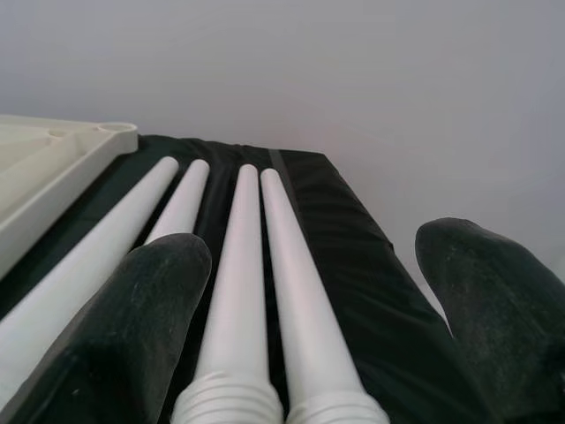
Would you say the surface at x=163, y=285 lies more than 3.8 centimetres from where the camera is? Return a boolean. true
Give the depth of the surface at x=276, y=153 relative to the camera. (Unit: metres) approx. 0.585 metres
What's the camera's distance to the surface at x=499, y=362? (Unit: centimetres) approx. 6.5 centimetres
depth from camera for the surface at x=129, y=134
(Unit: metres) approx. 0.454 metres
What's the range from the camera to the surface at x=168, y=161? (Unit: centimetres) approx. 34.9 centimetres
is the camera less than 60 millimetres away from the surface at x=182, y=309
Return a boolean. false
